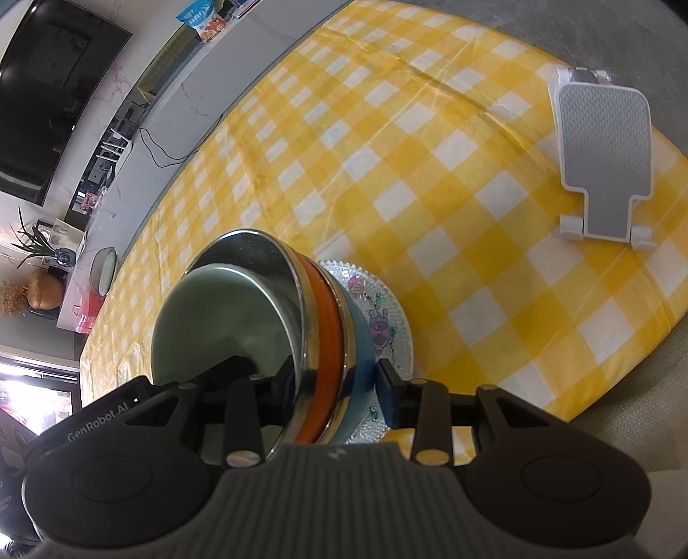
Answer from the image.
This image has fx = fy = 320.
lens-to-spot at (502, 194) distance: 18.5 cm
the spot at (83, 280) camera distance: 169.6 cm
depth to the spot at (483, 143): 20.0 cm
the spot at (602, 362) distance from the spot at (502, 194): 12.2 cm
